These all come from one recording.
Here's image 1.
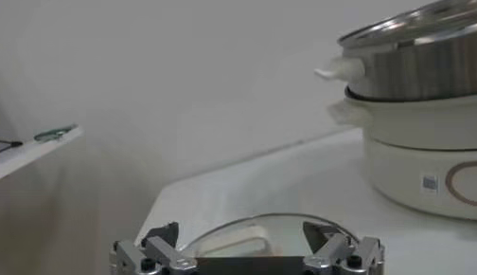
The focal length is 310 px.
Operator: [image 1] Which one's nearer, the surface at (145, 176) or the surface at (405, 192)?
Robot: surface at (405, 192)
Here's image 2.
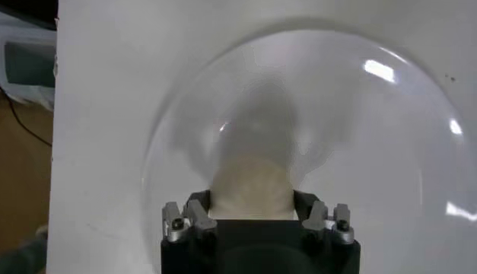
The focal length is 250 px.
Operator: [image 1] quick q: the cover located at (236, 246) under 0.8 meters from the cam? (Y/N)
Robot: Y
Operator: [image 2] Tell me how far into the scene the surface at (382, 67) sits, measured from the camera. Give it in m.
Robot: 0.237
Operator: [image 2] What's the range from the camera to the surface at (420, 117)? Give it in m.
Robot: 0.240
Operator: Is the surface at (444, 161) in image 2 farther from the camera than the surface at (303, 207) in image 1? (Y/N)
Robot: N
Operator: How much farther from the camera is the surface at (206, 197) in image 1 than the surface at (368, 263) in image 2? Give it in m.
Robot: 0.362
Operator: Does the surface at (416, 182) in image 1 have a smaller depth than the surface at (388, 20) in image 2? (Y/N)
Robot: N
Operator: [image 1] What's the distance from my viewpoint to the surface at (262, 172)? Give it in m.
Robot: 0.651
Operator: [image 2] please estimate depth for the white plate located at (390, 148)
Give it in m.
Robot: 0.249
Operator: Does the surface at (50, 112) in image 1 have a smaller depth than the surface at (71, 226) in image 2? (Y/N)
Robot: N
